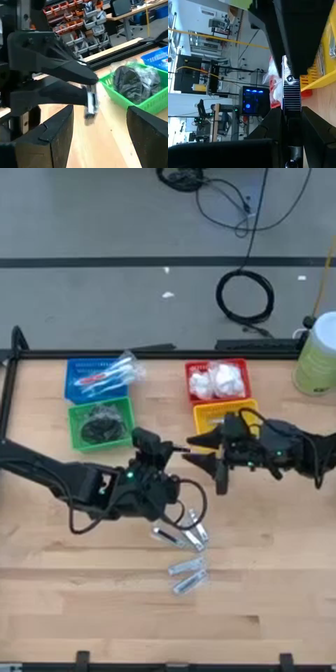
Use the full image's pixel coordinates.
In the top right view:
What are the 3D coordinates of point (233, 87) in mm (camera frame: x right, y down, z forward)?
(-408, 80, 3516)

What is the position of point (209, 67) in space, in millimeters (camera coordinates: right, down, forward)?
(-734, -282, 2822)

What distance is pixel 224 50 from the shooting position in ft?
16.44

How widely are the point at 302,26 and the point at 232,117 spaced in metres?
2.67

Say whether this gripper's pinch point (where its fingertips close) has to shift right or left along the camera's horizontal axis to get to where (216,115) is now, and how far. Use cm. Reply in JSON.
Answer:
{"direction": "left", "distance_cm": 57.5}

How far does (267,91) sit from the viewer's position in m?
2.66

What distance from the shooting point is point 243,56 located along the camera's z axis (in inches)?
181.16

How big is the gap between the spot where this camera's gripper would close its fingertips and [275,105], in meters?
0.26

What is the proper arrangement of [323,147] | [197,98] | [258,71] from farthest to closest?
1. [197,98]
2. [258,71]
3. [323,147]

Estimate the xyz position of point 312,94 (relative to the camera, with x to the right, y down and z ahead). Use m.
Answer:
(0.134, 0.024, 0.320)

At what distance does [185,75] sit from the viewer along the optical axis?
9.140 feet

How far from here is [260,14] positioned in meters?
0.13

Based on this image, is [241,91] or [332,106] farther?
[241,91]

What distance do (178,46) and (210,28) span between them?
4.191ft

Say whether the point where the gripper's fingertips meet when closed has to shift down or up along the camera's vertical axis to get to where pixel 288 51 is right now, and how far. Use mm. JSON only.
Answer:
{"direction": "up", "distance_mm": 38}

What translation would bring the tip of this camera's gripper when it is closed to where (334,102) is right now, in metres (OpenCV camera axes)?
(0.123, 0.013, 0.152)

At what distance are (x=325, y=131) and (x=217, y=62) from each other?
9.892 ft

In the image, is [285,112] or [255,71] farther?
[255,71]

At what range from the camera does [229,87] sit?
3507mm

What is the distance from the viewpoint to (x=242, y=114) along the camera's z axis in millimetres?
2476

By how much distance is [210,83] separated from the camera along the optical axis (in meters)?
2.83

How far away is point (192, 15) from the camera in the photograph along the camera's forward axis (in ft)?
16.64

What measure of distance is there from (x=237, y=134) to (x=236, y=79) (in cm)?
150.1

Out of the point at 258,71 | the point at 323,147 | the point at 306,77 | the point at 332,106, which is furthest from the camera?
the point at 258,71

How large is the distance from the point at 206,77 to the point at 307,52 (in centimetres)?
287.9

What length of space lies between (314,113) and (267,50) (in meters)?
2.99
